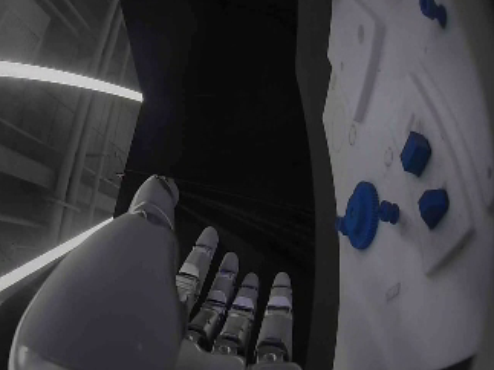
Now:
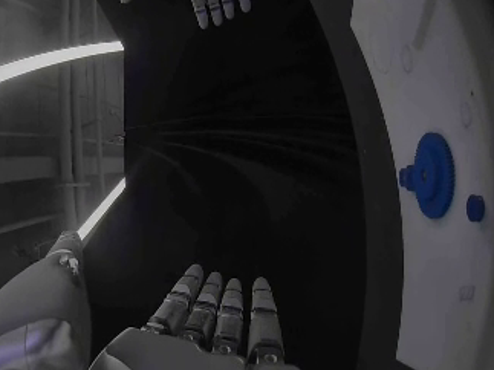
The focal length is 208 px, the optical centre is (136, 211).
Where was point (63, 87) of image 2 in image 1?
[79, 113]
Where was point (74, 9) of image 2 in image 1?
[109, 48]
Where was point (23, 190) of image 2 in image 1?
[16, 188]
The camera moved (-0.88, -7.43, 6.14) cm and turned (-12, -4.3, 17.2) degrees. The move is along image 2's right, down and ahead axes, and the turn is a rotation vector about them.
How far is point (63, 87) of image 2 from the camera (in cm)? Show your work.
Same point in image 1: (79, 113)
Lens distortion: too large to triangulate
Depth ≈ 183.2 cm
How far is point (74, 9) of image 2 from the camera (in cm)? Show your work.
Same point in image 1: (109, 48)
Lens distortion: too large to triangulate
Depth ≈ 176.3 cm
